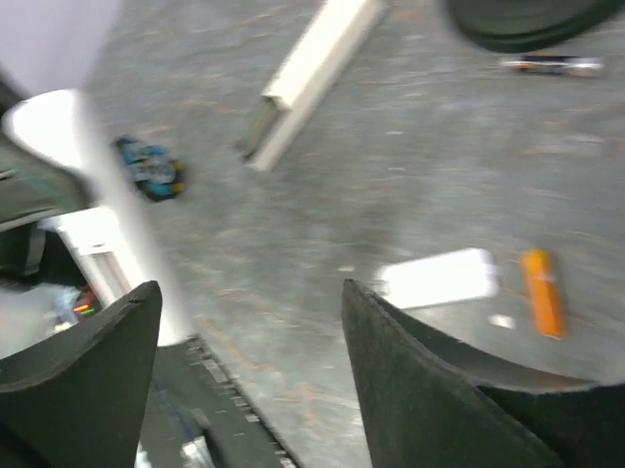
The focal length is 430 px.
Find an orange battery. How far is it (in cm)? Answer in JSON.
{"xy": [537, 259], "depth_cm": 21.3}
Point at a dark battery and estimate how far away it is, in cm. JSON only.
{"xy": [566, 65], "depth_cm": 22.2}
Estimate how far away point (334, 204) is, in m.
0.31
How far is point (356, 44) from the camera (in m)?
0.32
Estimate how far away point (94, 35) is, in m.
0.66
